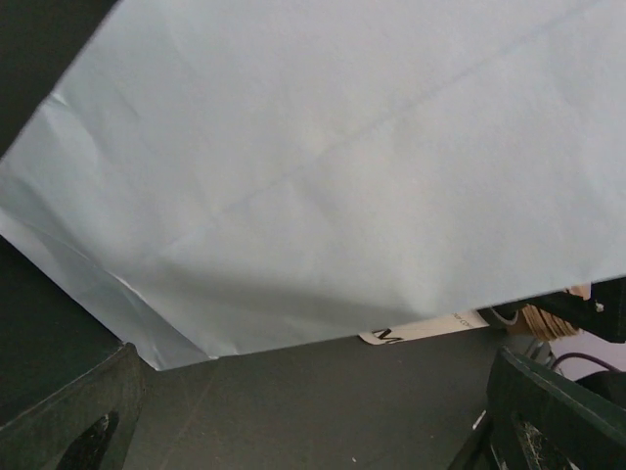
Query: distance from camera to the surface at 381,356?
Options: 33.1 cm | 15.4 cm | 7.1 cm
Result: 33.1 cm
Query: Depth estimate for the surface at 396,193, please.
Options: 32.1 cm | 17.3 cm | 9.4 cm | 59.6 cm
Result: 9.4 cm
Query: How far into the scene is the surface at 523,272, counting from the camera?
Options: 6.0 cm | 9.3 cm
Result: 9.3 cm
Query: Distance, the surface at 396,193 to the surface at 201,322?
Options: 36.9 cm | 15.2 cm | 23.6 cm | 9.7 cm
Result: 9.7 cm
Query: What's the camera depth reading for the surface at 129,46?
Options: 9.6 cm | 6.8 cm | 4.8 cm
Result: 9.6 cm
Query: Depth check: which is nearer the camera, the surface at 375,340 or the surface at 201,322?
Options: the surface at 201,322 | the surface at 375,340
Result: the surface at 201,322
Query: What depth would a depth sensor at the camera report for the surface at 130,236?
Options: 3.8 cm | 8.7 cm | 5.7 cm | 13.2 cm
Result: 13.2 cm
